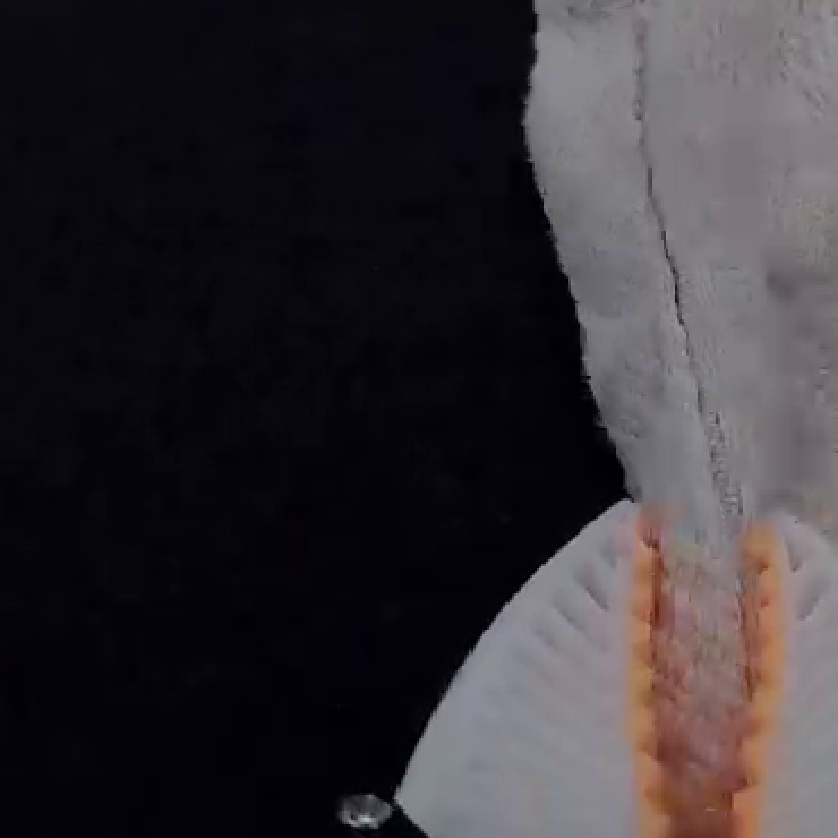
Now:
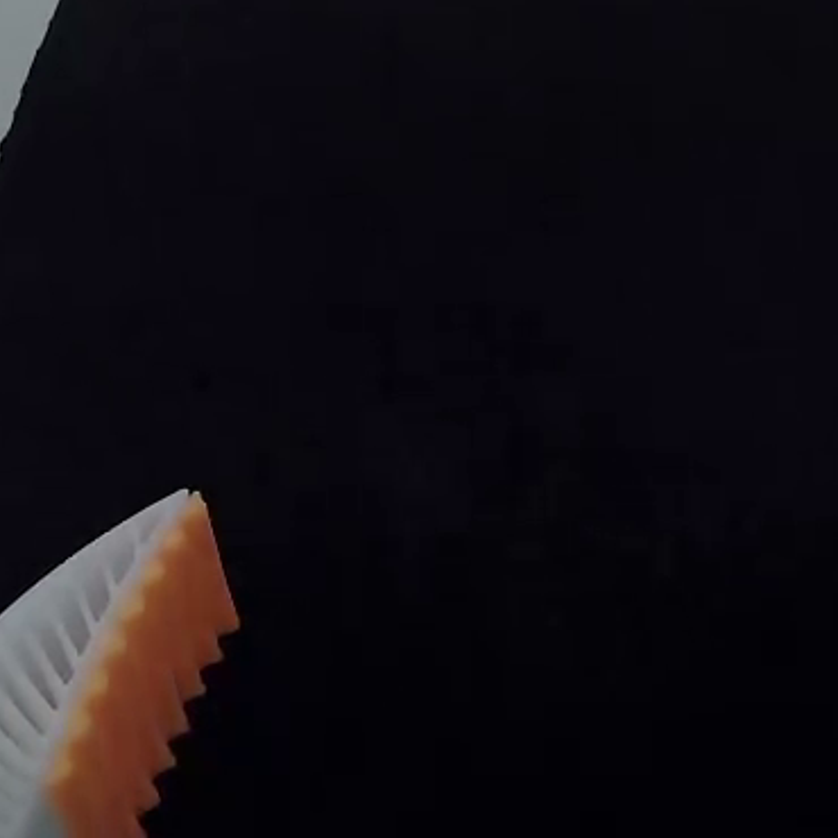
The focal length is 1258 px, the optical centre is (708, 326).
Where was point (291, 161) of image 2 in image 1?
out of view
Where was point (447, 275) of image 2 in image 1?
out of view
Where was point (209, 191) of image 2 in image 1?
out of view
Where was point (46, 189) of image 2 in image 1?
out of view
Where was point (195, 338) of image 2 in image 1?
out of view
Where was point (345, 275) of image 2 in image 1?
out of view
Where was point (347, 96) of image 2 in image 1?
out of view
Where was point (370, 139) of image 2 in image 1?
out of view
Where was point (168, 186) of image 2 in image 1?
out of view
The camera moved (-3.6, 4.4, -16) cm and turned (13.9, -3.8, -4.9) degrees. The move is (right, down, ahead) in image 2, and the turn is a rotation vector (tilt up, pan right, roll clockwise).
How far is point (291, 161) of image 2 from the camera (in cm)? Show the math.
Match in image 1: out of view, so can't triangulate
Estimated depth: about 29.3 cm
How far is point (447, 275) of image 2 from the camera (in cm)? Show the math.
Match in image 1: out of view, so can't triangulate
Estimated depth: about 27.2 cm
